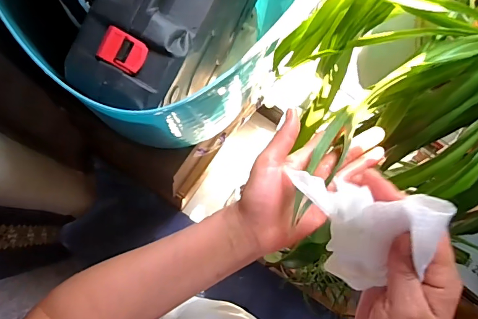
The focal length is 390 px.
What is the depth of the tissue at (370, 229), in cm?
27.9
